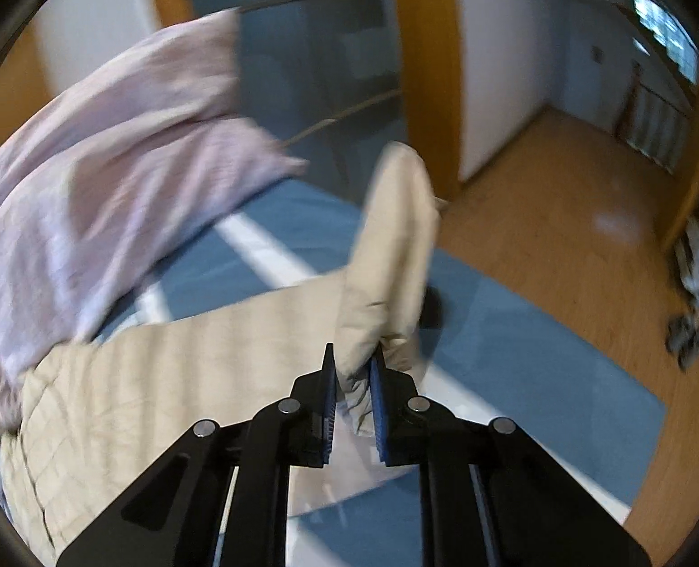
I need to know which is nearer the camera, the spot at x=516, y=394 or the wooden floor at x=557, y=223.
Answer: The spot at x=516, y=394
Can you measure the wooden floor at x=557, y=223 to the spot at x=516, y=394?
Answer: ~1543 mm
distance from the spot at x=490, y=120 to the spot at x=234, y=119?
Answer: ~1457 mm
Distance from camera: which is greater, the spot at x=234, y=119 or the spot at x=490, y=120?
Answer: The spot at x=490, y=120
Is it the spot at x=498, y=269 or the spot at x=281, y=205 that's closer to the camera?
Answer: The spot at x=281, y=205
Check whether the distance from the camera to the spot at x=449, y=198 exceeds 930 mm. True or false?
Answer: True
